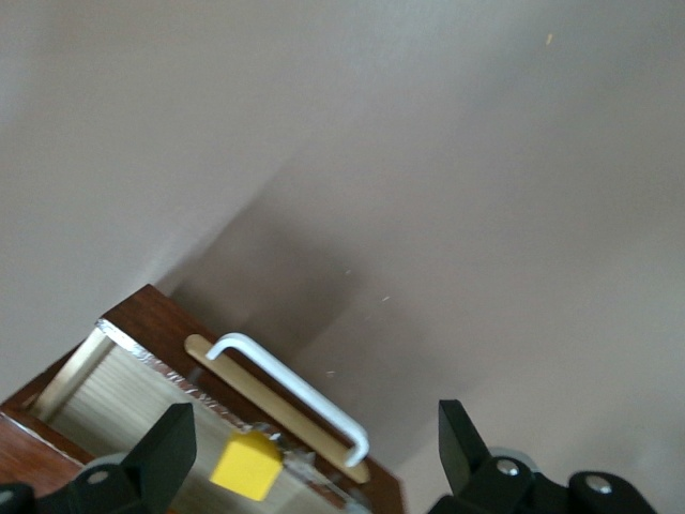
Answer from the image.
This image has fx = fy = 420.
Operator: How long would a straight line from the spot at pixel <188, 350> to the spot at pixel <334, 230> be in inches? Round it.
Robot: 8 in.
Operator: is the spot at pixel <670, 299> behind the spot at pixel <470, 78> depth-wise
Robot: Yes.
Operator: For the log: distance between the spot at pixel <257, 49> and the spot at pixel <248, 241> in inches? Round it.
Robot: 8 in.
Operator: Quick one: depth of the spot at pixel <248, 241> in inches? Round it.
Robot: 19 in.
